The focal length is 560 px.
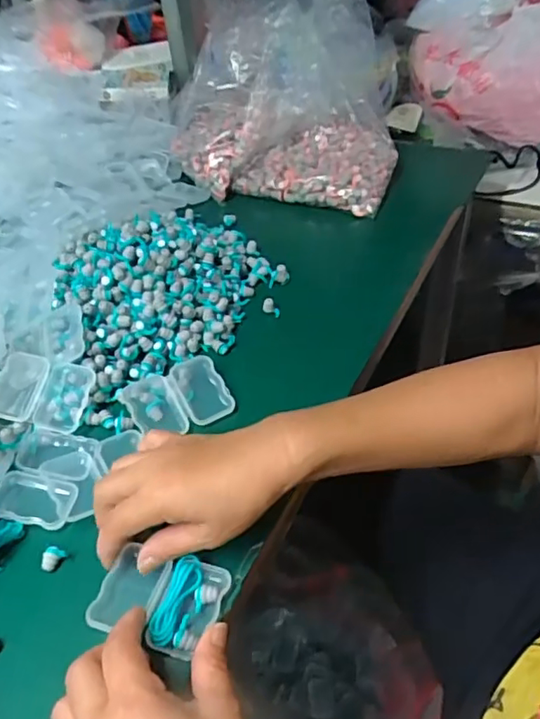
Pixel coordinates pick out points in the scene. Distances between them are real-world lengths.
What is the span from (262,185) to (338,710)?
737mm

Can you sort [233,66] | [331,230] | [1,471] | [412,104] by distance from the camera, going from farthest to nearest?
[412,104] → [233,66] → [331,230] → [1,471]

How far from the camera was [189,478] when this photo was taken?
0.330m

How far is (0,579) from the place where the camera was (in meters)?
0.369

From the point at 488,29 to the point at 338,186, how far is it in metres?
0.337

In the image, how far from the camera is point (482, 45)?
2.529 ft

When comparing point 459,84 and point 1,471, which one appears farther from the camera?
point 459,84

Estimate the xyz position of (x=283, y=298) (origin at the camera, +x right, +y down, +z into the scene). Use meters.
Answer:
(0.014, -0.060, 0.568)

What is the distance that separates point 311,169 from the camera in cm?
69.2

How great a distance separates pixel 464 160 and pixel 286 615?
0.746 m

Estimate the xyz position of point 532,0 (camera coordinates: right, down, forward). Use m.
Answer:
(0.366, -0.498, 0.800)

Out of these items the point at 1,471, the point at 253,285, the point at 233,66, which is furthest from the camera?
the point at 233,66

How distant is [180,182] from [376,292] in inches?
12.91

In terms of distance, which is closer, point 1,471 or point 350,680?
point 1,471

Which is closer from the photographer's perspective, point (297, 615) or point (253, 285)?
point (253, 285)

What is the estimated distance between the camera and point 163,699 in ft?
0.862

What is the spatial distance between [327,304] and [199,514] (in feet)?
0.961

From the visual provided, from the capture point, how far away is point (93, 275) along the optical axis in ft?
1.687

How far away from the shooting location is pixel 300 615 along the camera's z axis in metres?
0.907

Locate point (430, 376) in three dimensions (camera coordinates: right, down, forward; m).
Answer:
(0.110, 0.012, 0.381)

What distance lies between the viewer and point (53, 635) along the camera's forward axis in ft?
1.123

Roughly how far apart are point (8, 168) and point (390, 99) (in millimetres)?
540

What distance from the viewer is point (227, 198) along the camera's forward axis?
0.712m
